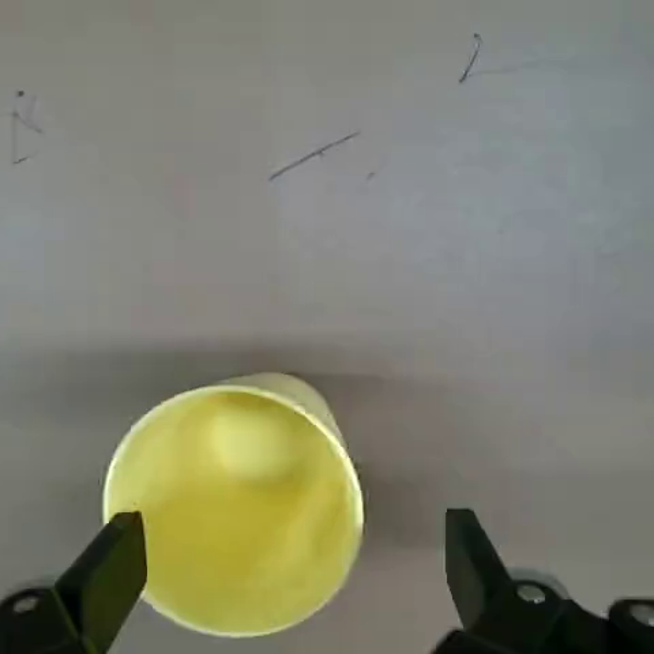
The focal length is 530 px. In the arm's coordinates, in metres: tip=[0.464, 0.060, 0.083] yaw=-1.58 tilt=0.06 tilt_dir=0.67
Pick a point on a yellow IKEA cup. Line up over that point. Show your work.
Yellow IKEA cup: at (237, 473)
Going straight down, the gripper lands at: (315, 447)
Offset right in the image ≈ -0.034 m
Offset up in the image ≈ -0.010 m
Image right, in the arm's axes = (cos(yaw), sin(yaw)) = (cos(-1.58), sin(-1.58)) = (-0.009, -1.000)
Image up, in the arm's axes = (-sin(yaw), cos(yaw)) = (1.000, -0.009)
Move = offset right × image right + offset up × image up = -0.034 × (-0.009, -1.000) + (-0.010) × (1.000, -0.009) = (-0.010, 0.034) m
New position = tip + move = (0.464, 0.060) + (-0.010, 0.034) = (0.454, 0.094) m
Length of the move = √((-0.010)² + 0.034²) = 0.035 m
Lined up to begin with (within 0.02 m)? 0.035 ≥ 0.02, so no
